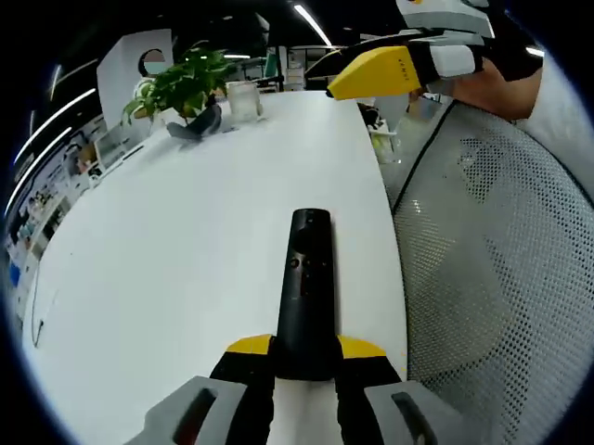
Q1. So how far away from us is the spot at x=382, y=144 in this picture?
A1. 94 centimetres.

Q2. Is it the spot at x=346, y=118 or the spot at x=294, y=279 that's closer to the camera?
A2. The spot at x=294, y=279.

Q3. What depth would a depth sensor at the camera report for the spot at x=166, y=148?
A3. 46 centimetres.

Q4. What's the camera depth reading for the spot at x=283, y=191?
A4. 24 centimetres.

